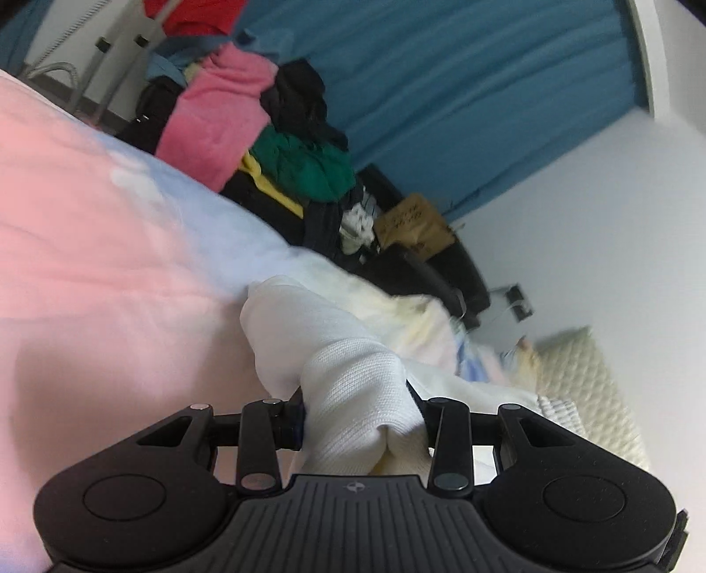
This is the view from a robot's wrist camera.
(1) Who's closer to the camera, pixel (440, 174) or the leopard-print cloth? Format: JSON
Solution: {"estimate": null}
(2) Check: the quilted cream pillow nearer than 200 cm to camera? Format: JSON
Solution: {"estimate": true}
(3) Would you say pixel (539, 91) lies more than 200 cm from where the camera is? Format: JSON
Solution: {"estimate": false}
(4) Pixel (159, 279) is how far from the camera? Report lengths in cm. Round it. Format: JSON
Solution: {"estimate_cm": 26}
